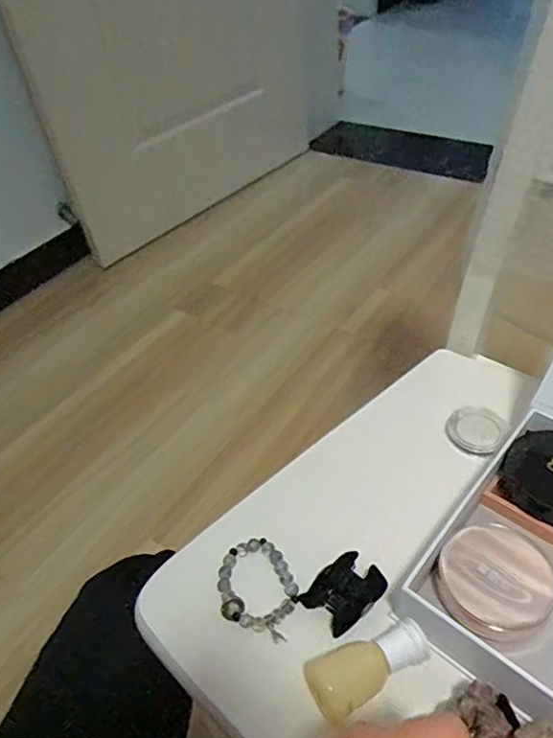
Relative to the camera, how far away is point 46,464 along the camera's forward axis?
1004 millimetres

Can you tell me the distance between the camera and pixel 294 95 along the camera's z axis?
183.7cm

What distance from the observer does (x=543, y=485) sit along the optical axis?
0.394 meters

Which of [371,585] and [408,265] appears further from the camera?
[408,265]

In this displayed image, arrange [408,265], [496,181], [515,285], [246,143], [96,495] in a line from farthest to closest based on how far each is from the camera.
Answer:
[246,143] > [408,265] > [96,495] > [515,285] > [496,181]

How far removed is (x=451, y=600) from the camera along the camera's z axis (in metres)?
0.344

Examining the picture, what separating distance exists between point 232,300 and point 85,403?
41.2 centimetres

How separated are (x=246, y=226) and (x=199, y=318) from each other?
0.370 meters

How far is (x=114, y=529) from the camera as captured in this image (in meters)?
0.884

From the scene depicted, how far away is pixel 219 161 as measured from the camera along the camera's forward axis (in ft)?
5.861

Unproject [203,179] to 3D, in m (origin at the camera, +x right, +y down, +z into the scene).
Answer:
(-0.233, -0.605, 1.748)

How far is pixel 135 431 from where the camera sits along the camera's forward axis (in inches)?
40.29

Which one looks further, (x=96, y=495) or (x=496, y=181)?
(x=96, y=495)

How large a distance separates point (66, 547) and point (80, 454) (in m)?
0.201

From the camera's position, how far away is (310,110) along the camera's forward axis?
188.0 centimetres

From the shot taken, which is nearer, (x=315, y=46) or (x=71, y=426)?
(x=71, y=426)

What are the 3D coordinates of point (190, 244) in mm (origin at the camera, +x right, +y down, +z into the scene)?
(-228, -327, 1438)

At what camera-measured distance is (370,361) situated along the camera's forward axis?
114.0 centimetres

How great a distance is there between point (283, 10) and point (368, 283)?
0.968 m

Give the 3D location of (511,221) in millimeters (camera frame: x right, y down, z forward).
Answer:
(200, -125, 465)

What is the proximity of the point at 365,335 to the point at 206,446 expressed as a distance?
0.425m

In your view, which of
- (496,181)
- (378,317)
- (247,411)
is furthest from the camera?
(378,317)

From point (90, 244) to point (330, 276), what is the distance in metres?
0.661
